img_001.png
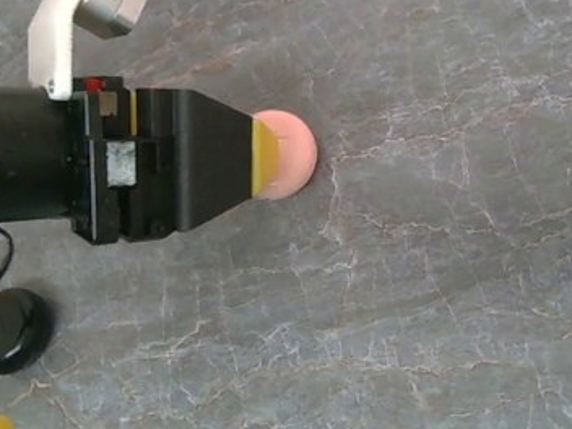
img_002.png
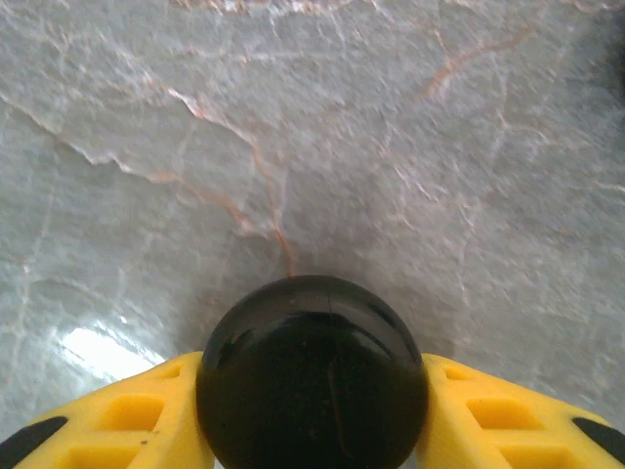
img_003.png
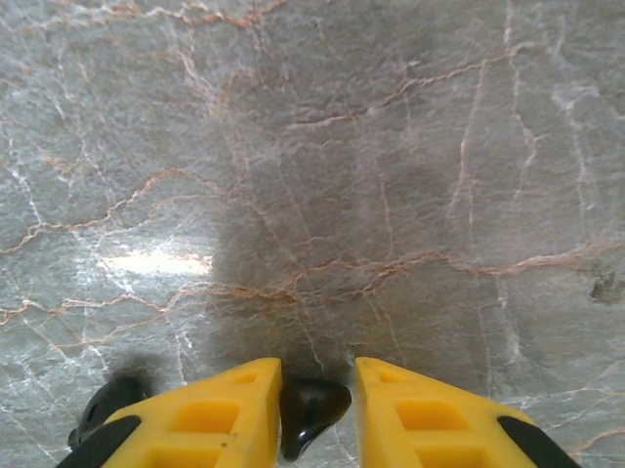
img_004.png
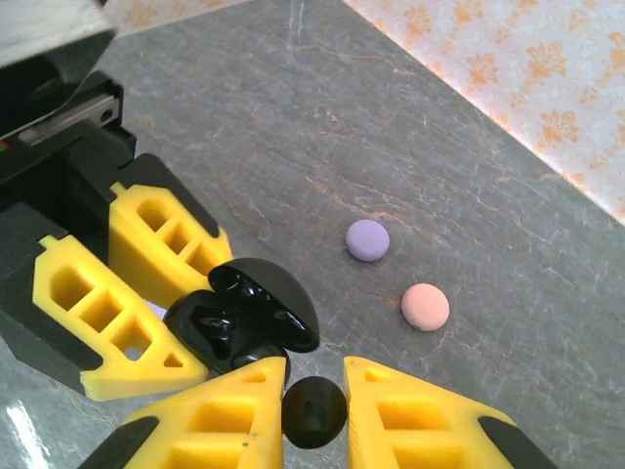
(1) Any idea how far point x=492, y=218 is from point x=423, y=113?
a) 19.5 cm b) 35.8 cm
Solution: a
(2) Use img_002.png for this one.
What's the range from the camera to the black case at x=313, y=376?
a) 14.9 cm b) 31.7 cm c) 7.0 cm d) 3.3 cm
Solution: c
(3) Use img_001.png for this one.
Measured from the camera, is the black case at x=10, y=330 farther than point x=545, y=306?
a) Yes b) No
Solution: a
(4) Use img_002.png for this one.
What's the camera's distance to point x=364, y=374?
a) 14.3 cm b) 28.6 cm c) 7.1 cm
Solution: c
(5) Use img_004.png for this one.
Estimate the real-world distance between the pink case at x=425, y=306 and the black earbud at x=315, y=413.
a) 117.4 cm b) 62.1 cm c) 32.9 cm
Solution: c
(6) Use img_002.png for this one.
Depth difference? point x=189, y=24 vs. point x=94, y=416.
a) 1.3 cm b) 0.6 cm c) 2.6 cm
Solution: c
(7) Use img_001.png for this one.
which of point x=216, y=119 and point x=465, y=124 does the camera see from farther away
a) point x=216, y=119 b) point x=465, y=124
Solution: b
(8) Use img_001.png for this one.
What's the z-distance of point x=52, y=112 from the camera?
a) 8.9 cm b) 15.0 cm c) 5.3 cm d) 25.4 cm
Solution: d
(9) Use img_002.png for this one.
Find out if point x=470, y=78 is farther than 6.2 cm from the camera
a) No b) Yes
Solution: b
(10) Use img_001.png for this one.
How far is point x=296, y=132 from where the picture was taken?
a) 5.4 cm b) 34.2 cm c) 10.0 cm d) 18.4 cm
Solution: b
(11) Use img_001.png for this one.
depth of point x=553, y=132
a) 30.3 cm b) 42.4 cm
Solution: a
